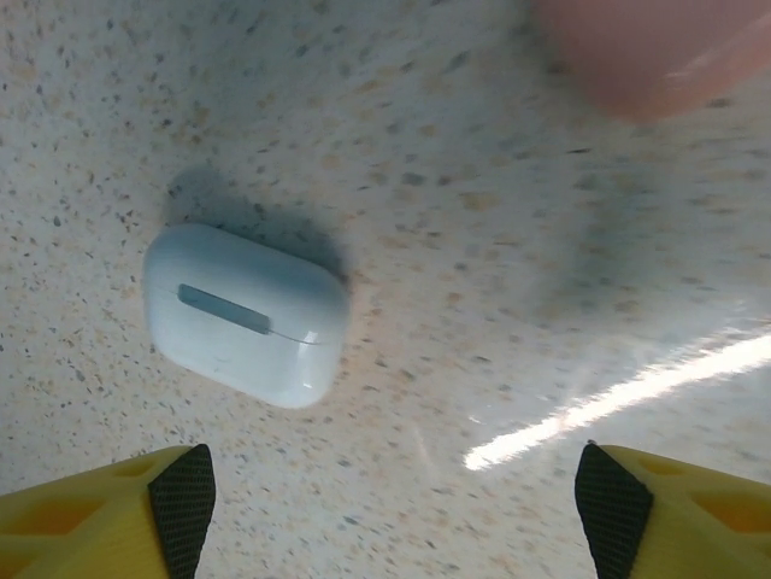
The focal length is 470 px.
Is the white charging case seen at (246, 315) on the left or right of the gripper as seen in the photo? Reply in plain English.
To bring the tool in line with the white charging case, nudge it left.

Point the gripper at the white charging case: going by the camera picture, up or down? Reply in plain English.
Seen from the hand camera, aiming at the white charging case calls for a shift up.

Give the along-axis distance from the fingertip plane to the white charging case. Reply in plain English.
The fingertips would draw even with the white charging case after a forward move of 3.7 cm.

